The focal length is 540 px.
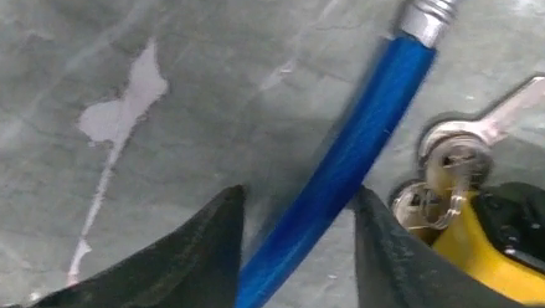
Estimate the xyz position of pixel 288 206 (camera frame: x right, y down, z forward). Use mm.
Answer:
(5, 15, 154)

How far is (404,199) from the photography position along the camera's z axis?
0.150 metres

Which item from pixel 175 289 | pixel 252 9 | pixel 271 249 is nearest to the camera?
pixel 175 289

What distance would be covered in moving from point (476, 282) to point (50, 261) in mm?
134

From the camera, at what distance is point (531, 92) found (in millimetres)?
135

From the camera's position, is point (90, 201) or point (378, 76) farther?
point (90, 201)

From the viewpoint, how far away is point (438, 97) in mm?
138

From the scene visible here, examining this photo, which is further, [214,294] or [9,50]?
[9,50]

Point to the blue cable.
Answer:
(358, 134)

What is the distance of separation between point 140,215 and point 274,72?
0.059 meters

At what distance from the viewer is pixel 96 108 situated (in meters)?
0.147

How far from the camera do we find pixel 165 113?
0.145 metres

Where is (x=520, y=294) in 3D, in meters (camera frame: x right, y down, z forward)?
(0.059, 0.034, 0.125)

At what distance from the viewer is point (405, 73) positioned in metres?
0.130

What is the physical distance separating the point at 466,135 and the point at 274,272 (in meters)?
0.065

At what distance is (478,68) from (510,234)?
43 mm

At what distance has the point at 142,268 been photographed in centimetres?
8.6

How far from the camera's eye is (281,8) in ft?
0.430
